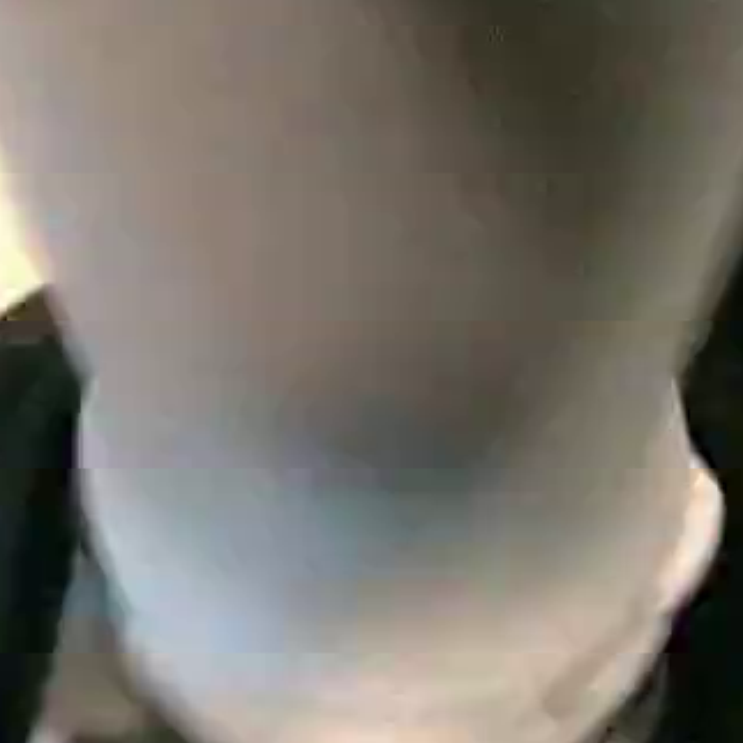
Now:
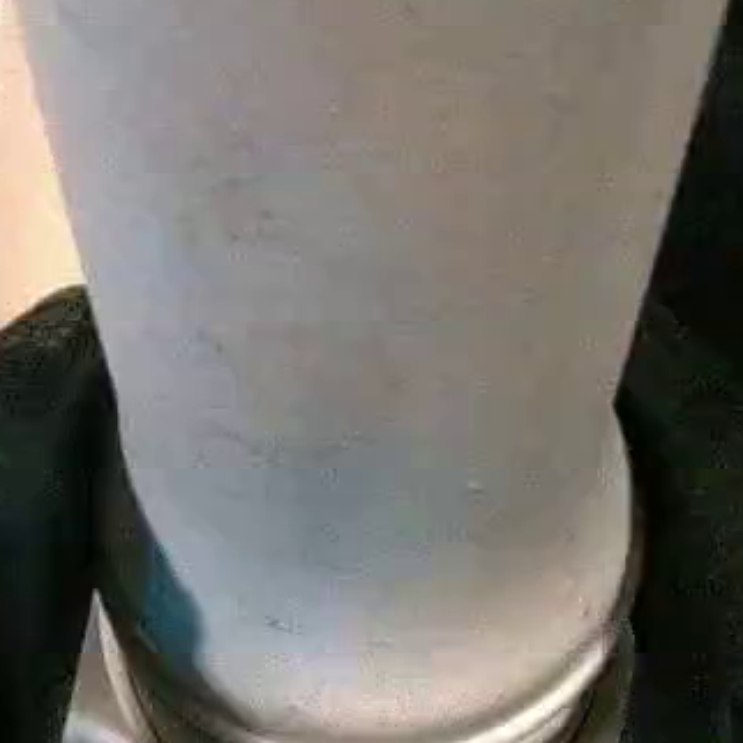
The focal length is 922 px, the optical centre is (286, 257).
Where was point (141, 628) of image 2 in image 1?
on the gripper
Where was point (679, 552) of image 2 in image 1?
on the gripper
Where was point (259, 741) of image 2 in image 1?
out of view
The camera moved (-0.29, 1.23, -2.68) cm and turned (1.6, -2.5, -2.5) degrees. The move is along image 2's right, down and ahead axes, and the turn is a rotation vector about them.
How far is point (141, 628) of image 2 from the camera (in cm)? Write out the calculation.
Match in image 1: it moves with the camera, so can't triangulate
Depth: about 8.0 cm
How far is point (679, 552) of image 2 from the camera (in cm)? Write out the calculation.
Match in image 1: it moves with the camera, so can't triangulate
Depth: about 7.6 cm
